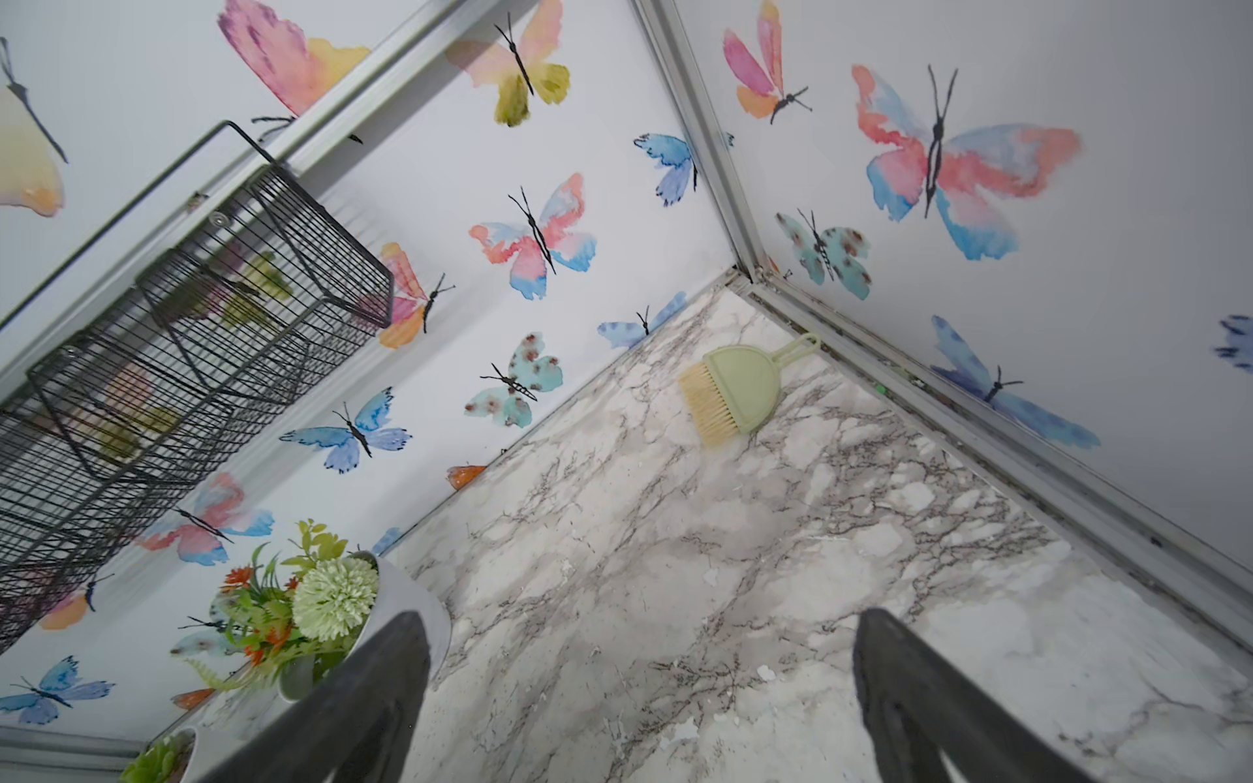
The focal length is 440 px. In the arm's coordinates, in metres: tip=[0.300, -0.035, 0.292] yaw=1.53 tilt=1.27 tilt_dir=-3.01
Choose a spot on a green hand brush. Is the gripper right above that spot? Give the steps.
Green hand brush: at (733, 387)
Going straight down, the gripper lands at: (848, 773)
Gap right in the picture ≈ -0.021 m
Gap up in the picture ≈ 0.310 m
Picture right, in the arm's axes = (cos(yaw), sin(yaw)) = (cos(1.53), sin(1.53)) = (0.041, 0.999)
Picture up, in the arm's axes = (-sin(yaw), cos(yaw)) = (-0.999, 0.041)
Move = gap right * picture right + gap up * picture up = -0.021 * (0.041, 0.999) + 0.310 * (-0.999, 0.041) = (-0.311, -0.008) m
Target = tip + move = (0.300, -0.035) + (-0.311, -0.008) = (-0.011, -0.043) m
Distance to move = sqrt((-0.311)^2 + (-0.008)^2) = 0.311 m
Lined up (within 0.02 m)? 0.311 >= 0.02, so no
